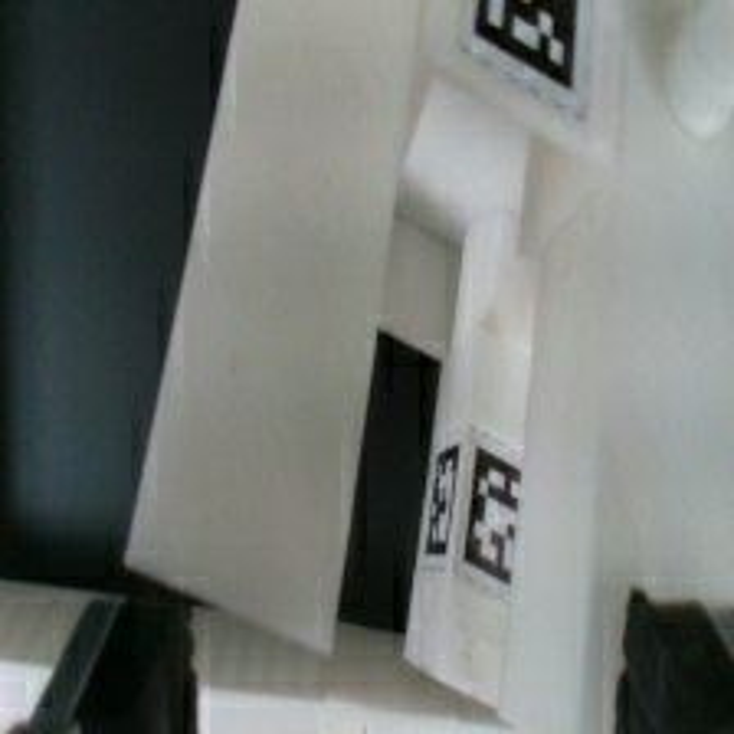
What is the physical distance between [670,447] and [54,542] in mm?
218

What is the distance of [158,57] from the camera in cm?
18.3

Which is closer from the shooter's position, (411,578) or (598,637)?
(598,637)

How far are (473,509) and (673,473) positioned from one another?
2.23 inches

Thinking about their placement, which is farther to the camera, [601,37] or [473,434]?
[473,434]

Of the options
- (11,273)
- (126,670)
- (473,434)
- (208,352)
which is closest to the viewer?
(126,670)

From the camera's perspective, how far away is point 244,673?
0.641ft

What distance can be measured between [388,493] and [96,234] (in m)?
0.124

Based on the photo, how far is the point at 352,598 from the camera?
0.221 m

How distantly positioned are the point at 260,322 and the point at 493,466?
0.084m

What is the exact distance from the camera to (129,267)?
0.194m

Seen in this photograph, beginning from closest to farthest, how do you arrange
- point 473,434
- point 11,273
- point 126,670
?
point 126,670, point 473,434, point 11,273

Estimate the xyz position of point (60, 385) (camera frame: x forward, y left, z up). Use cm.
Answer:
(19.9, 11.9, -0.5)

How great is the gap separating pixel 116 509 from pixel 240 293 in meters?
0.140

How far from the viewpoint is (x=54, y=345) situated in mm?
197

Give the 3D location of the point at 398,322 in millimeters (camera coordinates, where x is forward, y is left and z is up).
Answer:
(199, -10, 8)

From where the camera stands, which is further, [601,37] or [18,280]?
[18,280]

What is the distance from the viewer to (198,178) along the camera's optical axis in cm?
18.9

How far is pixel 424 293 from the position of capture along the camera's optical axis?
0.198 m

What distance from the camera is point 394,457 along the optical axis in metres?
0.211

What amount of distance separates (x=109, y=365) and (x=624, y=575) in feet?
0.589

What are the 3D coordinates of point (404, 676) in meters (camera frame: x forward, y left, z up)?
(0.205, -0.013, -0.070)

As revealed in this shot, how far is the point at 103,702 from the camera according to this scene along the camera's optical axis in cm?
6.9
